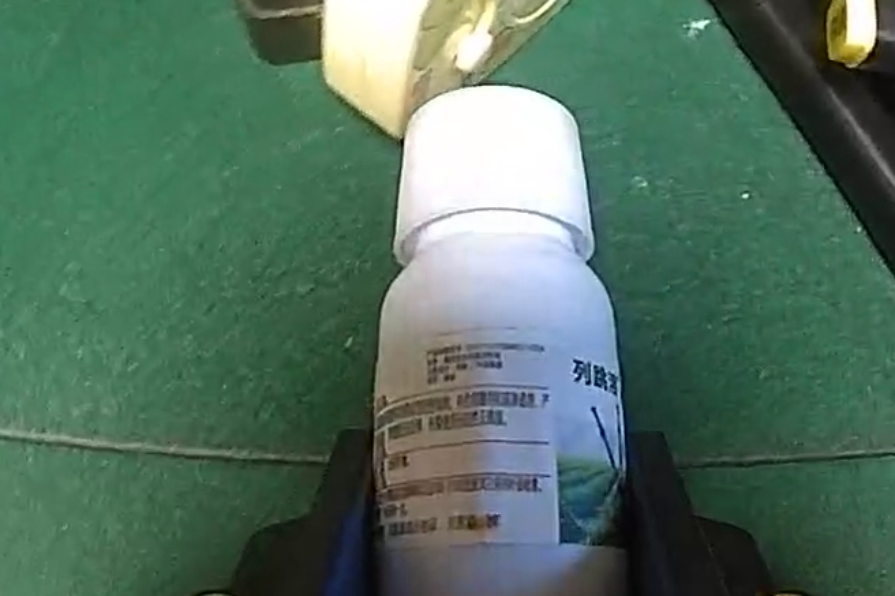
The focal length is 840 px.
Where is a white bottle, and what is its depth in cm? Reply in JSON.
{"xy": [497, 389], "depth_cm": 10.1}
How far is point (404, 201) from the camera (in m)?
0.124
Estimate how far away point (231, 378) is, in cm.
13.1
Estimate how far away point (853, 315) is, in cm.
15.0
